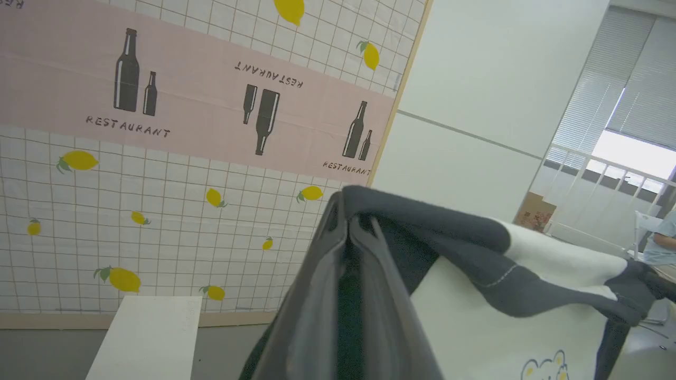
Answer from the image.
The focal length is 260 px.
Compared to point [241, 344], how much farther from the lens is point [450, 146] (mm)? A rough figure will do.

346 millimetres

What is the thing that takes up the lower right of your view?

A dark and white garment

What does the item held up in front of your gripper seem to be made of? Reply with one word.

Fabric

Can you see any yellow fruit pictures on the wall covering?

Yes, there are yellow lemons printed on it.

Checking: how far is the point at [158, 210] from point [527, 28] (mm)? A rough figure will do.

1597 millimetres

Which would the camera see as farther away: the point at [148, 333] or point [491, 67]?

point [491, 67]

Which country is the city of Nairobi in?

Kenya

